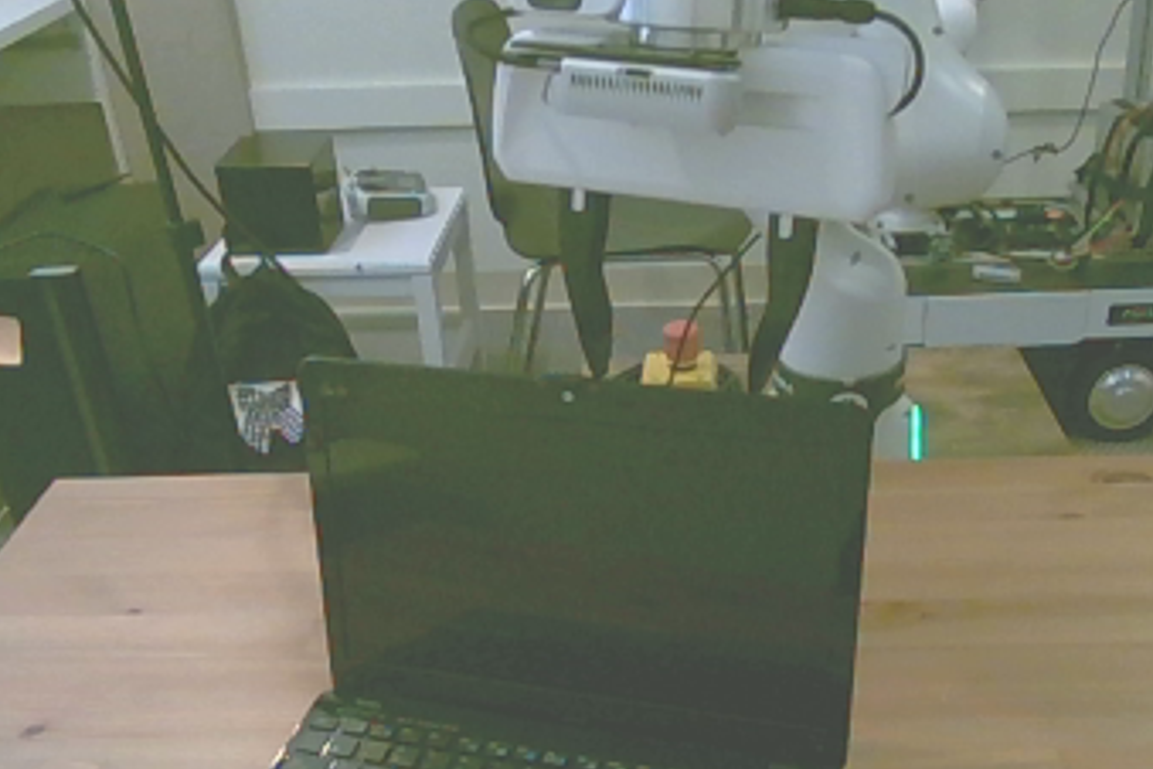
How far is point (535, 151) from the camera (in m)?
0.655
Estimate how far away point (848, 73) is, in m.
0.586
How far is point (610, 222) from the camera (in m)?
0.675
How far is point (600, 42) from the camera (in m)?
0.612
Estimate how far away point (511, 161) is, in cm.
66.2
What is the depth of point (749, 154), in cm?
61.6
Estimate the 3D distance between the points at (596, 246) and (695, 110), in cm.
8.6
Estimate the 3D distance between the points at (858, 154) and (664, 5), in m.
0.108
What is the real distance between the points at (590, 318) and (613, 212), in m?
0.054
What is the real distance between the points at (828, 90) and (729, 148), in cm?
5.3
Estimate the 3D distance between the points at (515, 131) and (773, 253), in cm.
14.3
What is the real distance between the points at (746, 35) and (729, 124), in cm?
3.9
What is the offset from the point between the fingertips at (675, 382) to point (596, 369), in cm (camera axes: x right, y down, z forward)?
-4.1, -0.8, 0.3
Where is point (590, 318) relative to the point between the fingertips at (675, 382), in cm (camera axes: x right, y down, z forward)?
-4.4, -3.2, -0.8
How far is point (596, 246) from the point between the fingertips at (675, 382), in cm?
8.0
